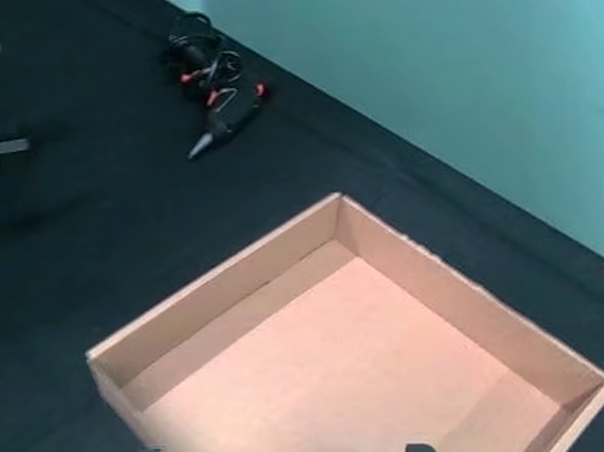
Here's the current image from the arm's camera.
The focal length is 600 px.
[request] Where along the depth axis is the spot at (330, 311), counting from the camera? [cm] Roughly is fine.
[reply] Roughly 39 cm
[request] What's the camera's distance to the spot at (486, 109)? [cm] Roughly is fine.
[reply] Roughly 79 cm
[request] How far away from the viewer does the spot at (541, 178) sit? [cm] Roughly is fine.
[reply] Roughly 78 cm
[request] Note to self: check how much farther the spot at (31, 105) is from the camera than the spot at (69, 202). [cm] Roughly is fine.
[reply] Roughly 8 cm
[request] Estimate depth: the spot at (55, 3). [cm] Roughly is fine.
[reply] Roughly 66 cm
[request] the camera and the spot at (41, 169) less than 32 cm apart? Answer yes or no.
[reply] No
